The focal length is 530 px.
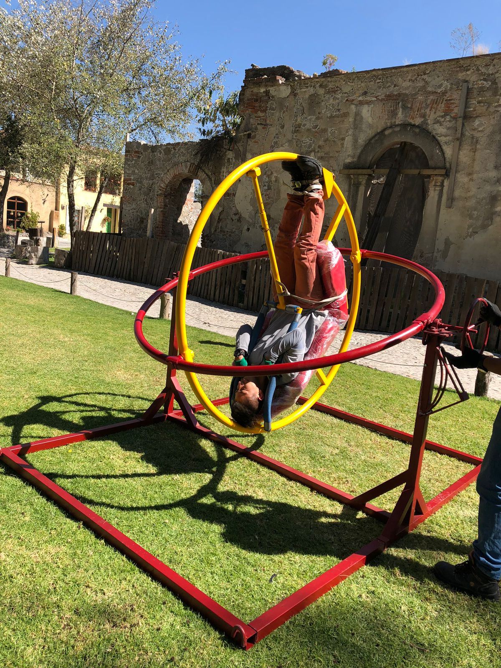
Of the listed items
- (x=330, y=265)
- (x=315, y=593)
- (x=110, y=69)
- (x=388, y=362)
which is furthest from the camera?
(x=110, y=69)

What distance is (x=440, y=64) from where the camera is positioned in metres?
11.4

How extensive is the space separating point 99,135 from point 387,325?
554 inches

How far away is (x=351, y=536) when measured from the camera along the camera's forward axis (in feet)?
10.5

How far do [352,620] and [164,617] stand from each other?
2.83ft

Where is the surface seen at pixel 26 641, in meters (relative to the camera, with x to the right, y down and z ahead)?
(-0.91, 1.24, 2.13)

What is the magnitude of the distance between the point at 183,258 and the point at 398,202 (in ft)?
37.2

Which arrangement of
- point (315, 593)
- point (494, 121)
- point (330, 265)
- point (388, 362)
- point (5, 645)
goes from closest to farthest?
point (5, 645) < point (315, 593) < point (330, 265) < point (388, 362) < point (494, 121)

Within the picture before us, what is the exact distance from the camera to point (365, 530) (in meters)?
3.28

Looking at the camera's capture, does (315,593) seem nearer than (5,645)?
No

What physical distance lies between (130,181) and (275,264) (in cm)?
1539

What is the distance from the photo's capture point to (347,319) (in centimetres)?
448

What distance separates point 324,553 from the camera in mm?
2988

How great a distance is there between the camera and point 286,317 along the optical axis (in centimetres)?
368

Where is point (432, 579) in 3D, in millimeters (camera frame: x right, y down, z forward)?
(974, 1314, 2820)

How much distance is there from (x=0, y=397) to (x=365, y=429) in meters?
3.35

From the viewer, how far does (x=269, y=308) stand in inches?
154

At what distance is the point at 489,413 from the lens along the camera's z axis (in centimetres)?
579

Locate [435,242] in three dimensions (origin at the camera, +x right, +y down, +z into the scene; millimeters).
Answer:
(4143, -2050, 11781)

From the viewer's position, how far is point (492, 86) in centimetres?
1078

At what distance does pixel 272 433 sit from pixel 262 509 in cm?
136

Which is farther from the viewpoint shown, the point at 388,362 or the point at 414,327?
the point at 388,362

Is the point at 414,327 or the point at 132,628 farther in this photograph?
the point at 414,327
